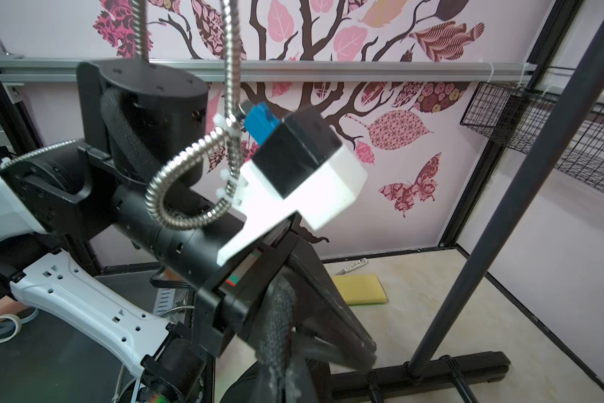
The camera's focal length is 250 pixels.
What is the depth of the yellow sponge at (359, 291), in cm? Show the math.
Real size ≈ 6.9 cm
Edges: (358, 275), (360, 304)
Size in pixels = √((360 - 358)² + (304 - 275)²) = 29 px
Distance from the camera = focal length · real size / size in pixels = 250 · 6.9 / 29 = 59.5 cm
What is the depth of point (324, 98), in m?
0.517
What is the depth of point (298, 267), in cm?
16.9
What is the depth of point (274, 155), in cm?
11.4
